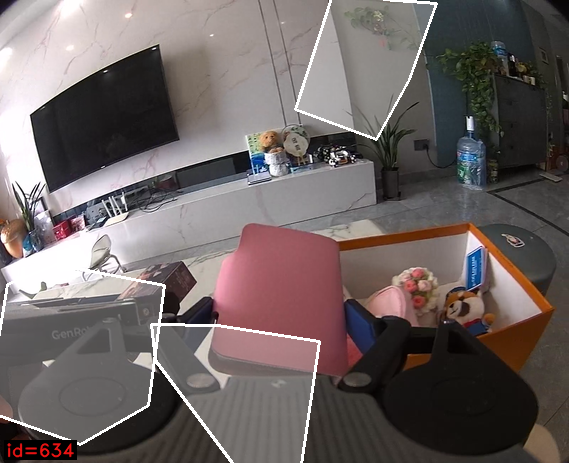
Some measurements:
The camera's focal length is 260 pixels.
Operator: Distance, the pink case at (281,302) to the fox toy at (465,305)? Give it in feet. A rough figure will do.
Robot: 1ft
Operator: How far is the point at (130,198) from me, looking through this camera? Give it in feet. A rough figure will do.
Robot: 6ft
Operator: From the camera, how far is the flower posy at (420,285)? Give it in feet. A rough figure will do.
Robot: 1ft
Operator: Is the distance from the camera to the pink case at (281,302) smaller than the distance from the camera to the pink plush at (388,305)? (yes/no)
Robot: Yes
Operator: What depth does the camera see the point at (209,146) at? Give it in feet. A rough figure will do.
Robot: 6ft
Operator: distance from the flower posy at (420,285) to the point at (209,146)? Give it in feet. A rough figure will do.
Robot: 5ft
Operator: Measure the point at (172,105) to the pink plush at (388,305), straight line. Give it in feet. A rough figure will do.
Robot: 6ft
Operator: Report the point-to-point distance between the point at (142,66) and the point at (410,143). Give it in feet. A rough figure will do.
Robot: 7ft
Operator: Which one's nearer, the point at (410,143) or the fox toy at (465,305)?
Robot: The fox toy at (465,305)
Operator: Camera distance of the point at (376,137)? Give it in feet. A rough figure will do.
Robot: 5ft
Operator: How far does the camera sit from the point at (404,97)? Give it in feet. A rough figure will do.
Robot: 6ft
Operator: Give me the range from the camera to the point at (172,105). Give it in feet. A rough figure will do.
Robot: 5ft
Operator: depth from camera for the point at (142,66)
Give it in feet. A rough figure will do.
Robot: 4ft
